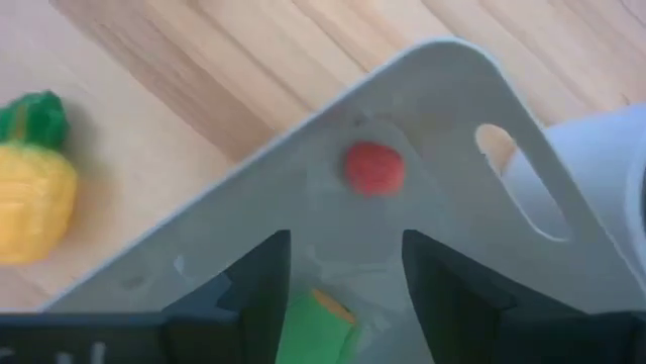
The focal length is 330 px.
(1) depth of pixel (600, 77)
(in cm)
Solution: 21.4
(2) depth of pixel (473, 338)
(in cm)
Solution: 6.7
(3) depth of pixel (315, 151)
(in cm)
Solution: 18.4
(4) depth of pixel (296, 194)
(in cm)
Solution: 18.4
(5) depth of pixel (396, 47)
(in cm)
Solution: 19.4
